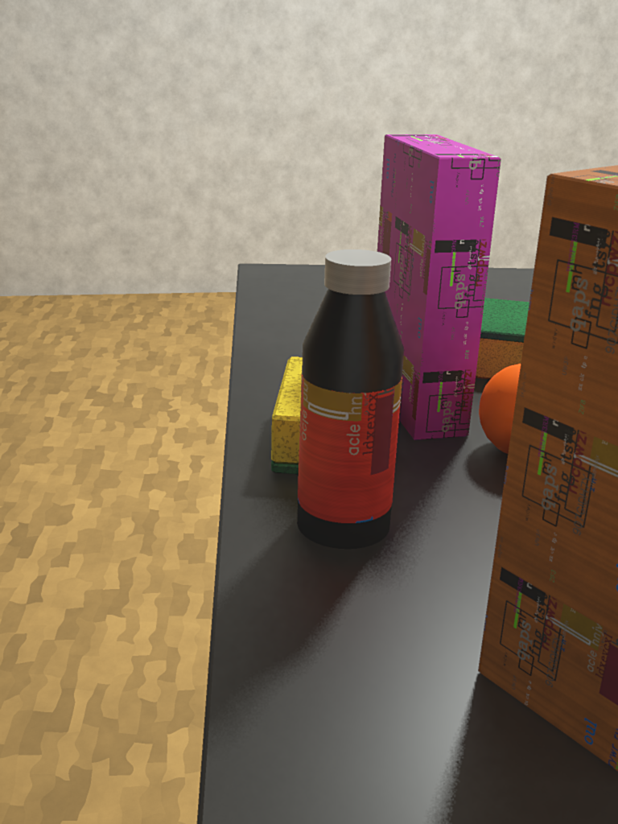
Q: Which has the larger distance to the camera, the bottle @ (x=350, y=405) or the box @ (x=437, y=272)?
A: The box.
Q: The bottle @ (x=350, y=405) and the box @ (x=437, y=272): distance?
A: 14 centimetres.
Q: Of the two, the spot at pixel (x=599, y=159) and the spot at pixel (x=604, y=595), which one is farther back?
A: The spot at pixel (x=599, y=159).
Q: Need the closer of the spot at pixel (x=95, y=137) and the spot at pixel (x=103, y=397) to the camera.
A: The spot at pixel (x=103, y=397).
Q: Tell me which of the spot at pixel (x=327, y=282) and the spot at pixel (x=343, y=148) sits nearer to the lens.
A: The spot at pixel (x=327, y=282).
